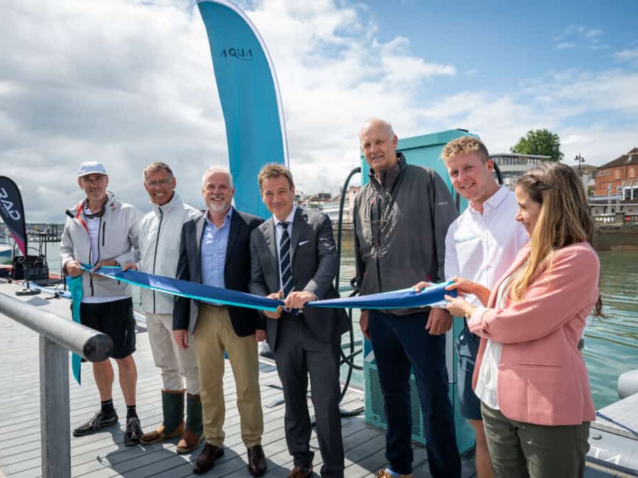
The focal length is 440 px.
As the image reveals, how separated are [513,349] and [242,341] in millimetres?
1843

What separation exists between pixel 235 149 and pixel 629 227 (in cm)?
3687

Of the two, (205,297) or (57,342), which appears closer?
(57,342)

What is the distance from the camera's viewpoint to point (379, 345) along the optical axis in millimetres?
2686

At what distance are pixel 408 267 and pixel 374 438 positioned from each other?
1.58 m

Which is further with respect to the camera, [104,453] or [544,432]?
[104,453]

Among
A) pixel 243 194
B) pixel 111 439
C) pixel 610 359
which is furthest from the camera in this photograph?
pixel 610 359

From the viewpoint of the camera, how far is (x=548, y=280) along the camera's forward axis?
1.52 meters

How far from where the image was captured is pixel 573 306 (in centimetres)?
150

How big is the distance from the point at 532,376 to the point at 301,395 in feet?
5.04

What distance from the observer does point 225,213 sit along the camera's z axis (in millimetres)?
3112

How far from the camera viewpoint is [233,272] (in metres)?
3.00

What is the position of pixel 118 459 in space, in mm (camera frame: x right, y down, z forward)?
(-1428, 1570, 3132)

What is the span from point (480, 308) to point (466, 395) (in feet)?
2.07

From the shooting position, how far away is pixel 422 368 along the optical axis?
2474mm

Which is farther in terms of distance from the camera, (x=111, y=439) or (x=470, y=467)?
(x=111, y=439)

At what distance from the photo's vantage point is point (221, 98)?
17.8 ft

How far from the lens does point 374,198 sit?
270cm

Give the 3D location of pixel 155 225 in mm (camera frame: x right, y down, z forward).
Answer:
(-1258, -103, 3389)

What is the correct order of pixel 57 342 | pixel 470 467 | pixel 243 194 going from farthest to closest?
pixel 243 194 > pixel 470 467 > pixel 57 342

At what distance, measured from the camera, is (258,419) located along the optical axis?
298cm

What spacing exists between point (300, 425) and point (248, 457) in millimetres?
524

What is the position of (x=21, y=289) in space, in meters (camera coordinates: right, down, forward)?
(-8.78, 1.49, 12.99)
